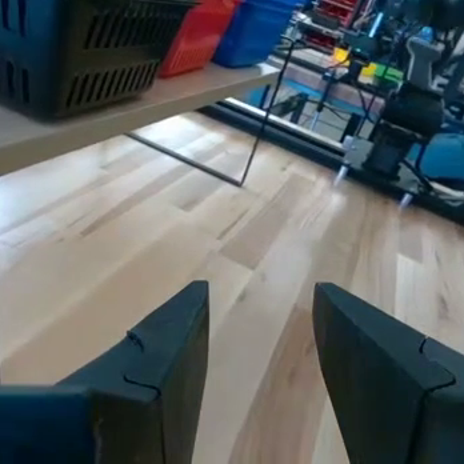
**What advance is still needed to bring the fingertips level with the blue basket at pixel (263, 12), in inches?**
12.5 in

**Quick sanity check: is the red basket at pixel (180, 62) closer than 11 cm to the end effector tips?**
no

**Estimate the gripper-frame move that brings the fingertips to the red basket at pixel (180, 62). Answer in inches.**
1.7 in left; 2.4 in up; 8.5 in forward

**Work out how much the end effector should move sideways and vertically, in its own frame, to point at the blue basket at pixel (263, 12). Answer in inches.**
0.7 in right; 4.1 in up

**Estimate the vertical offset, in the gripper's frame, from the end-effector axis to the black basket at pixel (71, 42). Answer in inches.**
2.6 in up

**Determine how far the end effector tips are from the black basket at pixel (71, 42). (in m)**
0.114 m

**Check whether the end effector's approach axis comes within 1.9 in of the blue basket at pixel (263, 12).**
no

